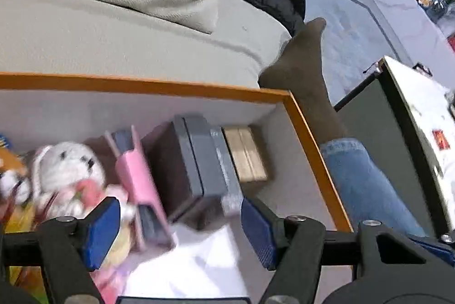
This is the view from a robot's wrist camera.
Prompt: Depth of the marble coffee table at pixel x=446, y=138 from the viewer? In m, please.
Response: 0.691 metres

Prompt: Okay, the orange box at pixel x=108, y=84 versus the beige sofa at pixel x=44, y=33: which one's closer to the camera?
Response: The orange box

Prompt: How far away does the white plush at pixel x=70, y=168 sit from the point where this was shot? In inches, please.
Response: 9.4 inches

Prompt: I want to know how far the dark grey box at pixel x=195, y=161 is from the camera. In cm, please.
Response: 27.3 centimetres

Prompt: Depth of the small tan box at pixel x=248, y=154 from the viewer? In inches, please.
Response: 12.6 inches

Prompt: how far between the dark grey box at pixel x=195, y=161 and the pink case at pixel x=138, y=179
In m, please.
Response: 0.051 metres

